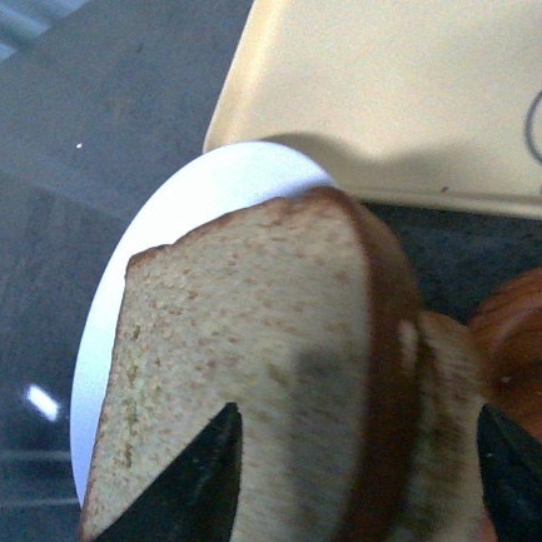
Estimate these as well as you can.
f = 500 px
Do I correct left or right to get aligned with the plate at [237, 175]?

left

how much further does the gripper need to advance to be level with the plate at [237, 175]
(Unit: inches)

6

